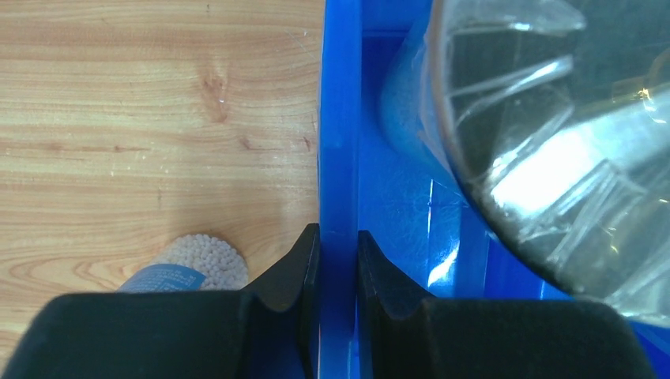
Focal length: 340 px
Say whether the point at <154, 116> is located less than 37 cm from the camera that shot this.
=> Yes.
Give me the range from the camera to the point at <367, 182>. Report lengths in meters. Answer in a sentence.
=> The distance between the lens and the point at <367, 182> is 0.205 m.
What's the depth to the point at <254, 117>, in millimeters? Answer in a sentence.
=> Along the camera's viewing axis, the point at <254, 117> is 194 mm out.
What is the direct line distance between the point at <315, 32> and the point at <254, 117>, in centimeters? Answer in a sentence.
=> The actual distance between the point at <315, 32> and the point at <254, 117> is close to 5.7 cm.
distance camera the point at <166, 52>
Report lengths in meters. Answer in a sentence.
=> The point at <166, 52> has a depth from the camera of 0.184 m.
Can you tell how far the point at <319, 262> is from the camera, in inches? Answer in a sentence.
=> The camera sees the point at <319, 262> at a depth of 4.2 in.
